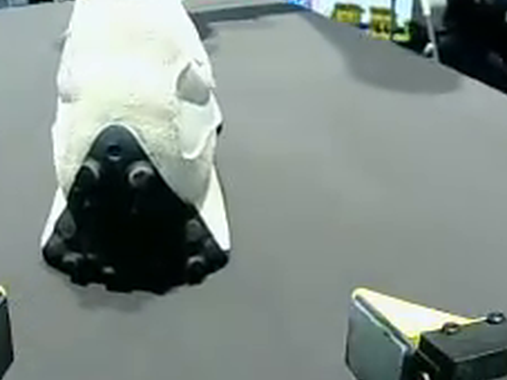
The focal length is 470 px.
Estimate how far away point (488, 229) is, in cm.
22.9
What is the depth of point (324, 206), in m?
0.262
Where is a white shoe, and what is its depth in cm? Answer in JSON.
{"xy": [139, 206], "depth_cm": 18.2}
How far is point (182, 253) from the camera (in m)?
0.202
